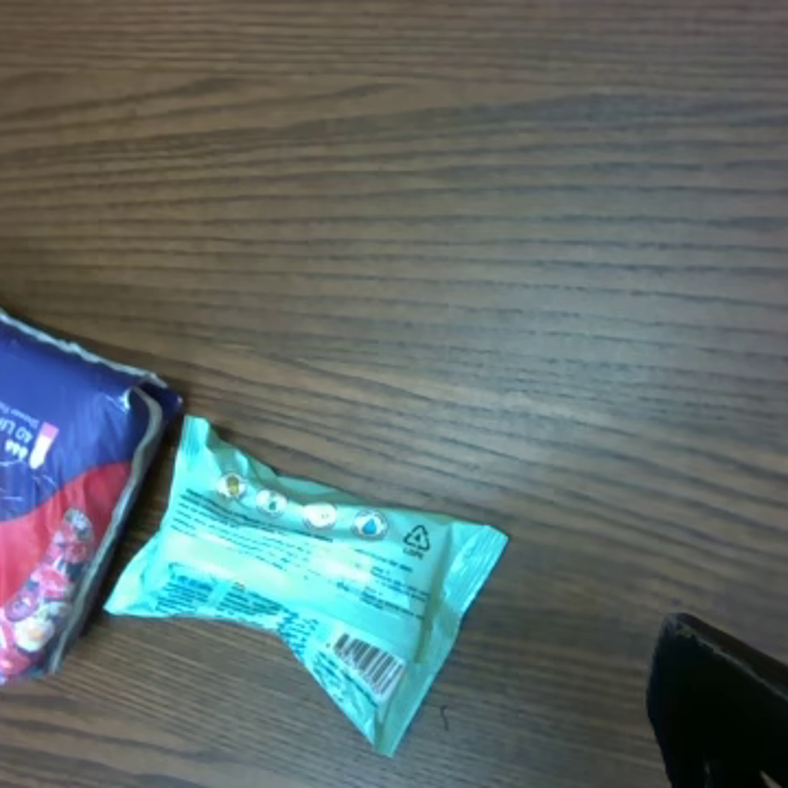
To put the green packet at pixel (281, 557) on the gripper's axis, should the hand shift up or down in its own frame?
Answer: Down.
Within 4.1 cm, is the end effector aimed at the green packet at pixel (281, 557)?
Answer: No.
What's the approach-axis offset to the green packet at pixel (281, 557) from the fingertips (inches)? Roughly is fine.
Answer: 5 in.
